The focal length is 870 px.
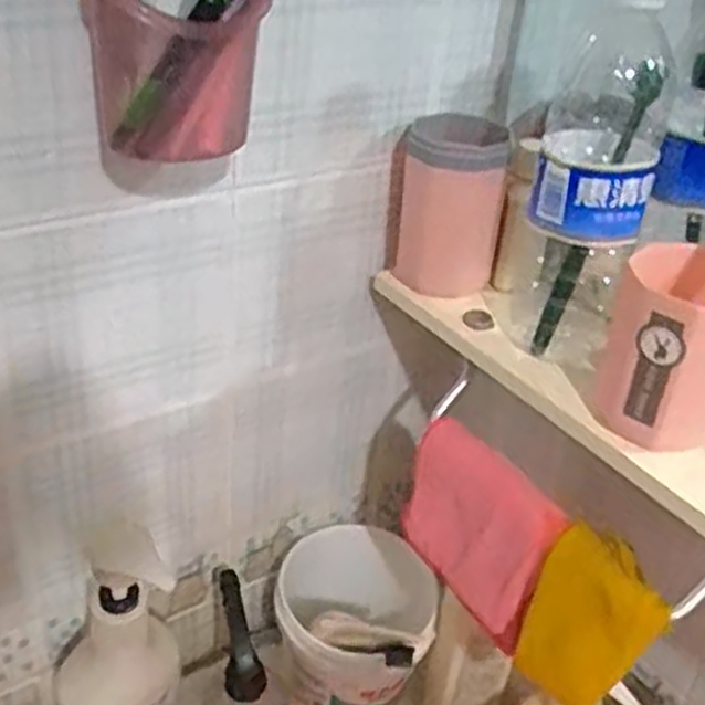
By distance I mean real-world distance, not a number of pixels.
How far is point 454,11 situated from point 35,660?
539 mm

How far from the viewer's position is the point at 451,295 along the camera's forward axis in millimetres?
584

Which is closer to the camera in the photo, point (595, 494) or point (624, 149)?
point (624, 149)

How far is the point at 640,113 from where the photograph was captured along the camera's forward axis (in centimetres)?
46.5

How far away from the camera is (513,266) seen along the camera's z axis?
57.5 centimetres

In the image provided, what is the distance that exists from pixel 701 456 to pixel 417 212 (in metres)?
0.21

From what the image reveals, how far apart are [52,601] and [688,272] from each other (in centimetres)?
47.3

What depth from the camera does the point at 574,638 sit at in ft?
1.58

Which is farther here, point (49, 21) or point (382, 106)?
point (382, 106)

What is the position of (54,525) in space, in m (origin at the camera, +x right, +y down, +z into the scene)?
(-0.200, 0.116, 0.579)

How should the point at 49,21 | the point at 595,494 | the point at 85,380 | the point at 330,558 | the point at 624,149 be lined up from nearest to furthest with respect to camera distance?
the point at 49,21 < the point at 624,149 < the point at 85,380 < the point at 595,494 < the point at 330,558

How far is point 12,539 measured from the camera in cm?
56.5

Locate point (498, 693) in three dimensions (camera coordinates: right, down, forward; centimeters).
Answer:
(11.2, 26.1, 67.6)

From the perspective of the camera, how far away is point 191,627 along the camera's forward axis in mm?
716

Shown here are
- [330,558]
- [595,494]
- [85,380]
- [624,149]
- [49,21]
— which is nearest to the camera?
[49,21]

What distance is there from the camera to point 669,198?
1.685 feet

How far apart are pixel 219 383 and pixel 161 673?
19.2cm

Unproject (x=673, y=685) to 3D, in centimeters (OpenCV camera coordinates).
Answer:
(22.3, 23.2, 62.0)

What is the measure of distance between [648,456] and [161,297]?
29.4 centimetres

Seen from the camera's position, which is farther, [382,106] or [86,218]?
[382,106]

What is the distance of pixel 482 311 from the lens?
0.57m

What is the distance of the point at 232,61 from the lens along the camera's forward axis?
39.3 centimetres

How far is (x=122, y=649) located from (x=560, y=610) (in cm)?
27.0
